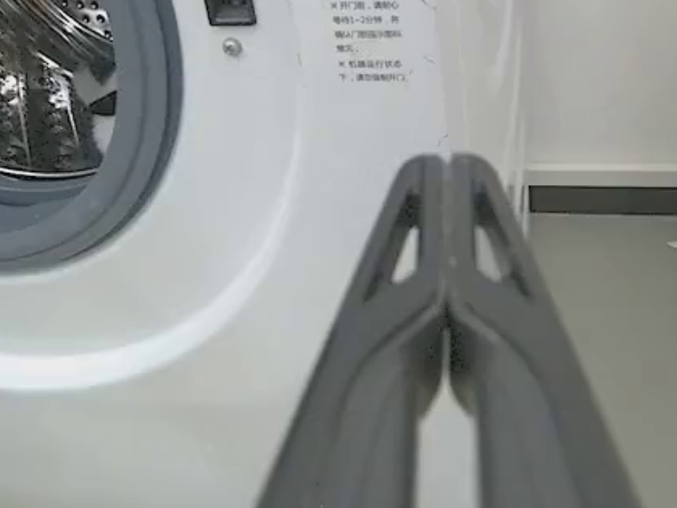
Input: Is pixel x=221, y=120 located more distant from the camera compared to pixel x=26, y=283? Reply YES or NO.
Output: NO
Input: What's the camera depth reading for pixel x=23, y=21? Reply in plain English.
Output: The image puts pixel x=23, y=21 at a depth of 0.741 m.
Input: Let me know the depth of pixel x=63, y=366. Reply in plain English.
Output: By my estimate, pixel x=63, y=366 is 0.541 m from the camera.
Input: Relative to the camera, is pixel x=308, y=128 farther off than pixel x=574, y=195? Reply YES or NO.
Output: NO
